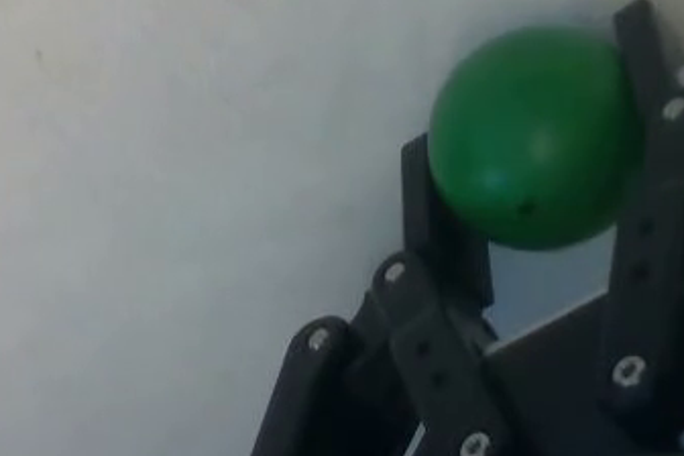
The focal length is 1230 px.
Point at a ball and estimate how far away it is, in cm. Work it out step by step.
Pixel: (532, 139)
Edges: (537, 27), (537, 249)
Size in the image = 249 − 27 = 222 px
Real size ≈ 4.2 cm
Distance from the camera = focal length × real size ÷ size in the image = 1230 × 4.2 ÷ 222 = 23.3 cm
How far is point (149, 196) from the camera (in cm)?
31.2
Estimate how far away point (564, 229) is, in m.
0.224
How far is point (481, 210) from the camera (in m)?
0.225
